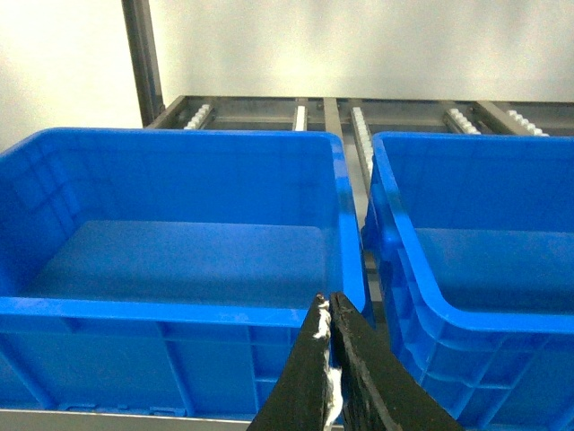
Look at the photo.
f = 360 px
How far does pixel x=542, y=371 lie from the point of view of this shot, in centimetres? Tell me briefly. Pixel x=542, y=371 has a depth from the camera of 27.6 centimetres.
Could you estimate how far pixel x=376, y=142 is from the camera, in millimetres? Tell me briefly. In camera coordinates, pixel x=376, y=142 has a depth of 475 millimetres.
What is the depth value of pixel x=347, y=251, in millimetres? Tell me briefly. The z-distance from the camera to pixel x=347, y=251 is 302 millimetres.
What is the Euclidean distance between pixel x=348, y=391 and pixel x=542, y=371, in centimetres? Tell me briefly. Measured in 3D, the distance from pixel x=348, y=391 to pixel x=542, y=371 is 27.1 centimetres.
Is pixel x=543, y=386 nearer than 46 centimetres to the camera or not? yes
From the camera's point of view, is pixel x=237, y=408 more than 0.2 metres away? yes
